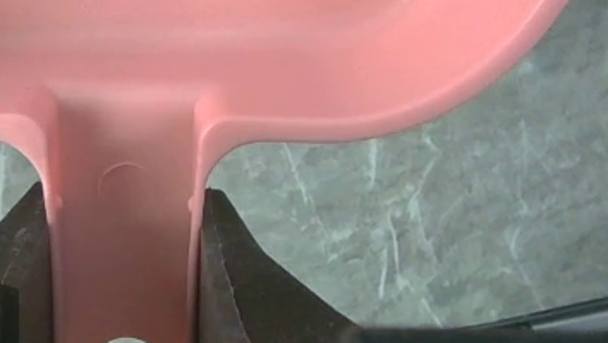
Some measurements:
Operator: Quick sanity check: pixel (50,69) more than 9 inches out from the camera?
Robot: Nope.
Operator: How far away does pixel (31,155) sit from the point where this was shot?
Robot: 4.5 inches.
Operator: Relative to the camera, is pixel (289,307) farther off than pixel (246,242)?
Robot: Nope.
